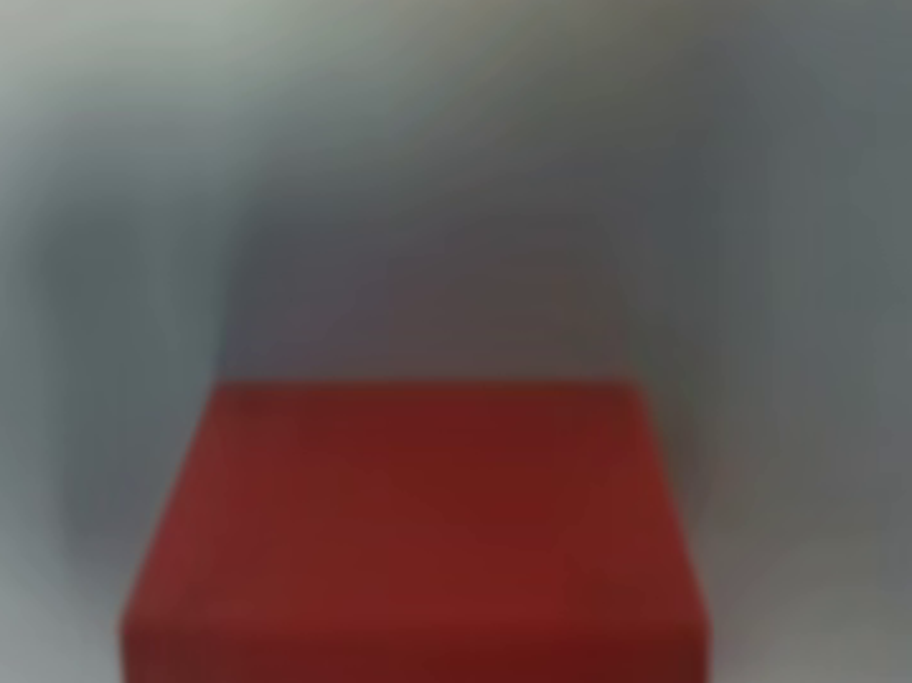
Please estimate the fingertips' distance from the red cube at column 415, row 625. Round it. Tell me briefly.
Approximately 1in.
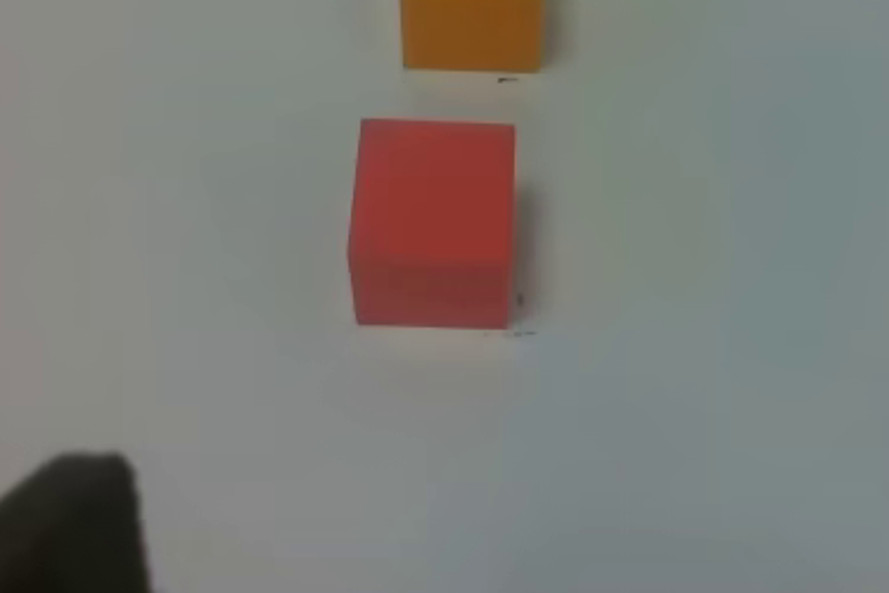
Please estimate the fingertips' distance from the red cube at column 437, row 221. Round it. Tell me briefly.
Approximately 10in.
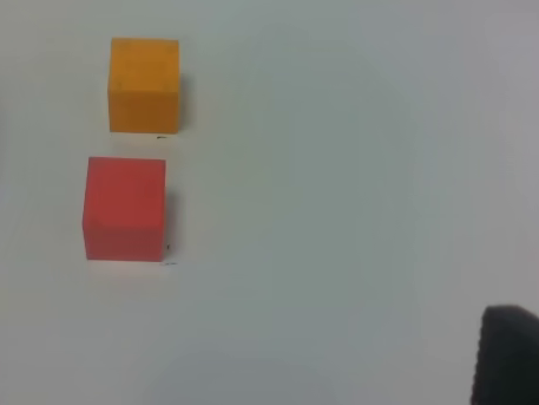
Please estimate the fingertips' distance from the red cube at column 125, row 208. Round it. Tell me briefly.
Approximately 10in.
